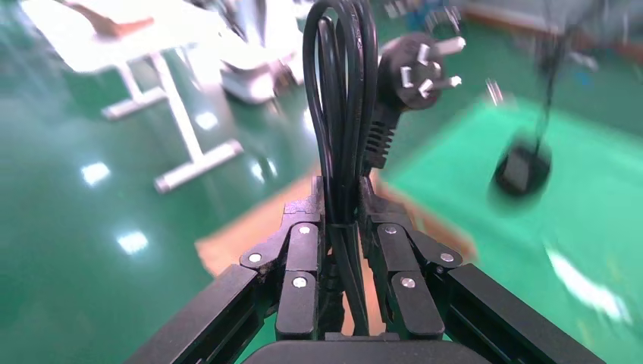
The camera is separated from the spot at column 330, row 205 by 6.2 inches.
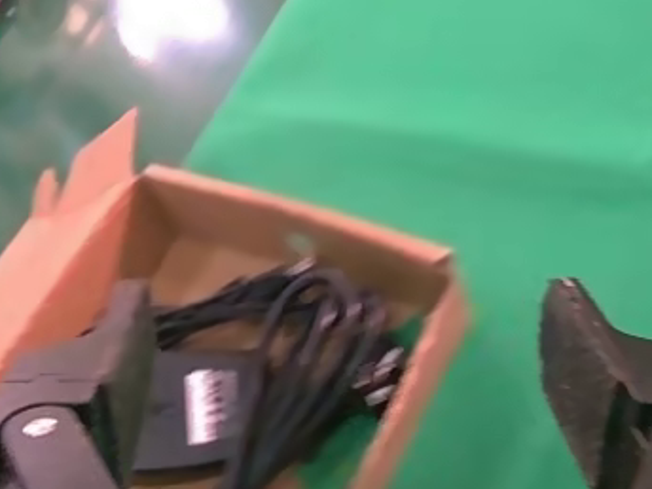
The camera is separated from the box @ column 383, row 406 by 14.2 inches.
